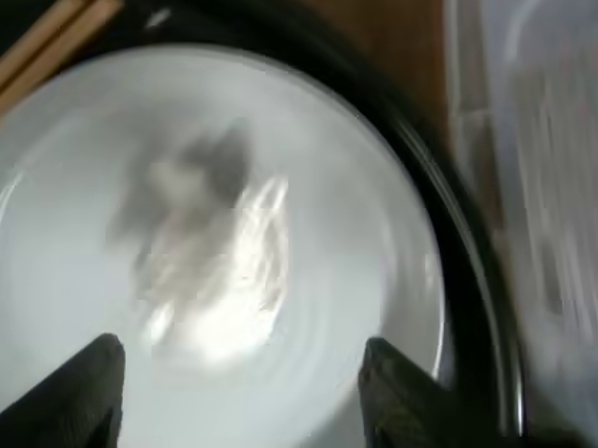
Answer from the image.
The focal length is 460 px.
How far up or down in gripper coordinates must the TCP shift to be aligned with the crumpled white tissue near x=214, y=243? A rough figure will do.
down by 2 cm
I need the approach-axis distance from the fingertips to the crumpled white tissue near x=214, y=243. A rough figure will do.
~8 cm
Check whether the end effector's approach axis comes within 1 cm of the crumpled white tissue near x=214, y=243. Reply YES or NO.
NO
